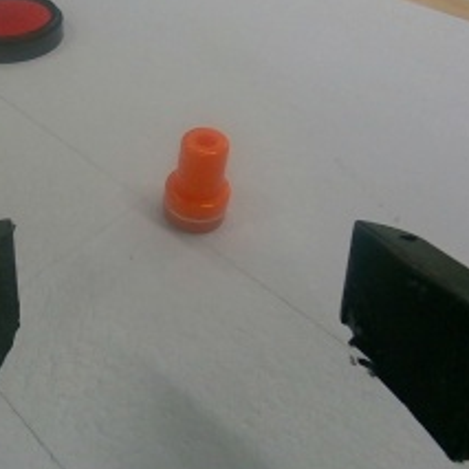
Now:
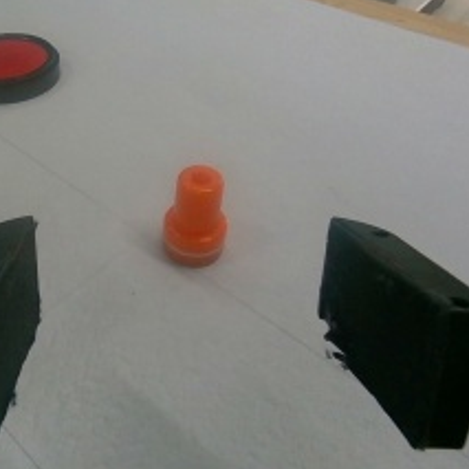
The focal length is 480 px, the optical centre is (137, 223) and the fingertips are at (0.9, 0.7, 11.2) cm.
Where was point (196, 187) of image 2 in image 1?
[201, 149]
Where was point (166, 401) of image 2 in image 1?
[161, 366]
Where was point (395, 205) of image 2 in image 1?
[402, 181]
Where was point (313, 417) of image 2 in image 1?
[311, 387]
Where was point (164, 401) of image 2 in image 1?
[159, 366]
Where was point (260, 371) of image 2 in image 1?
[259, 339]
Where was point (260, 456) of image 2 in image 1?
[255, 423]
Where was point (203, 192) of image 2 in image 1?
[208, 155]
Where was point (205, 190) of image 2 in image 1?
[210, 153]
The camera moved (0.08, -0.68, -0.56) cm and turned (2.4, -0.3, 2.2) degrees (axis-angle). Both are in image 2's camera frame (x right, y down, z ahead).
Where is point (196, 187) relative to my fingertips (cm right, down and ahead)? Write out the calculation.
Match in image 1: (201, 149)
Lens distortion: small
With the camera's turn undone = (201, 149) rotated by (-2.4, 0.3, -2.2) degrees = (201, 167)
Parallax in y = 167 - 187 = -20 px
Pixels from centre = 167 - 223 = -56 px
Depth = (focal length * move down - pixels from centre * move ahead) / parallax = (480 * (-0.68) - (-56) * (-0.56)) / (-20) = (-326.4 - 31.36) / (-20) = -357.76 / (-20) = 17.9 cm
Right of the camera = (x - centre x) * depth / focal length = (196 - 137) * 17.9 / 480 = 2.2 cm
Down from the camera = (y - centre y) * depth / focal length = (187 - 223) * 17.9 / 480 = -1.3 cm
Offset = (right, down, depth) - fingertips = (2.2, -1.3, 17.9) - (0.9, 0.7, 11.2) = (1.3, -2.0, 6.7) cm
Between the fingers? no
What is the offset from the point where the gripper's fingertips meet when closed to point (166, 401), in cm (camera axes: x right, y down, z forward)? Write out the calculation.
Match in image 1: (161, 366)
Lens distortion: small
With the camera's turn undone = (161, 366) rotated by (-2.4, 0.3, -2.2) degrees = (170, 387)
Parallax in y = 387 - 401 = -14 px
Pixels from centre = 387 - 223 = 164 px
Depth = (focal length * move down - pixels from centre * move ahead) / parallax = (480 * (-0.68) - 164 * (-0.56)) / (-14) = (-326.4 - (-91.84)) / (-14) = -234.56 / (-14) = 16.8 cm
Right of the camera = (x - centre x) * depth / focal length = (166 - 137) * 16.8 / 480 = 1.0 cm
Down from the camera = (y - centre y) * depth / focal length = (401 - 223) * 16.8 / 480 = 6.2 cm
Offset = (right, down, depth) - fingertips = (1.0, 6.2, 16.8) - (0.9, 0.7, 11.2) = (0.1, 5.5, 5.6) cm
Between the fingers? no
